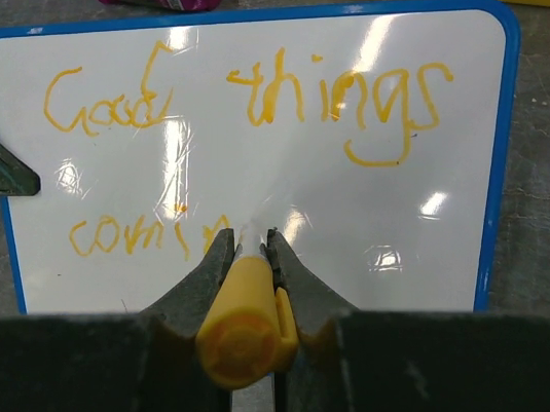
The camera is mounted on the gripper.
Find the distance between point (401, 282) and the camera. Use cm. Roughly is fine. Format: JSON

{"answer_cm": 21}

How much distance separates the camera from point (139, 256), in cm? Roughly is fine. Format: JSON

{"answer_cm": 25}

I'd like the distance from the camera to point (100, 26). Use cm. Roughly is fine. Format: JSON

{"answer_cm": 21}

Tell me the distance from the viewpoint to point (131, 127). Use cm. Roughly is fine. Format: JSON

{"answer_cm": 23}

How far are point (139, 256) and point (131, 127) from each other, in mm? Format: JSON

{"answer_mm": 80}

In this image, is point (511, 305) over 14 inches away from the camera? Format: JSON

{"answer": false}

